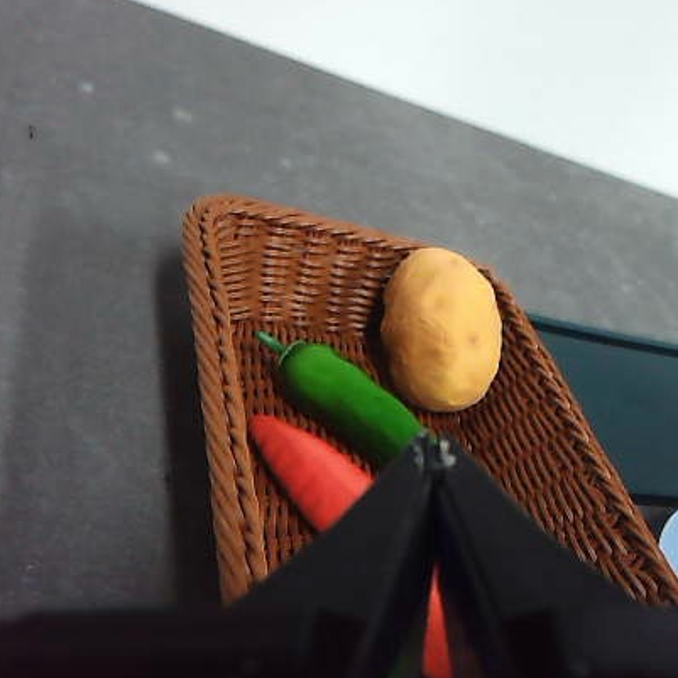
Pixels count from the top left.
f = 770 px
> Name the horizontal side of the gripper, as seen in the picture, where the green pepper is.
Left.
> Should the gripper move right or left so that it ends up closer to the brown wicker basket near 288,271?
Left.
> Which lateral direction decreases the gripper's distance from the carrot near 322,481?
Left.
